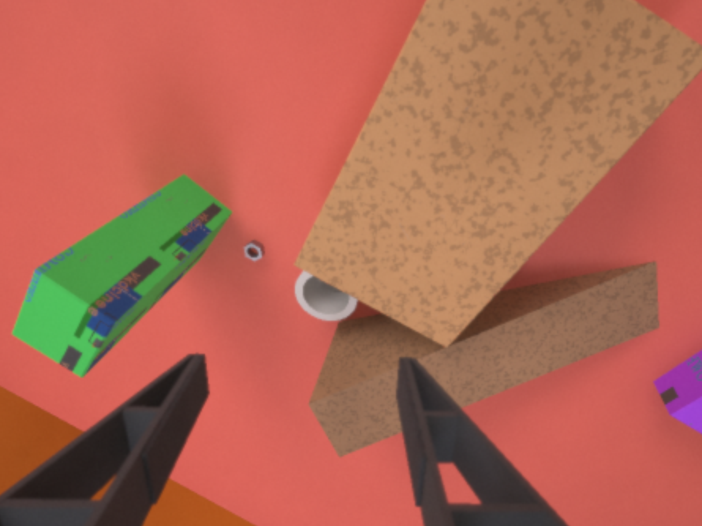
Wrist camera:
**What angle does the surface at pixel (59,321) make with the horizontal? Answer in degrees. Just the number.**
0

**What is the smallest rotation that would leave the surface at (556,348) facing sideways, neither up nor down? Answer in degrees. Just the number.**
68

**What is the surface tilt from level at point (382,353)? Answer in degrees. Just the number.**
90

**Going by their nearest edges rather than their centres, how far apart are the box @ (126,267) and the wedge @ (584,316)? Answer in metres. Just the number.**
0.086

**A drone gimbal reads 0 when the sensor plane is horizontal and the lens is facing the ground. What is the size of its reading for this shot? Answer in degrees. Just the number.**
32

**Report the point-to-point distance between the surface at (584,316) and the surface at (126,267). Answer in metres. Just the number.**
0.205

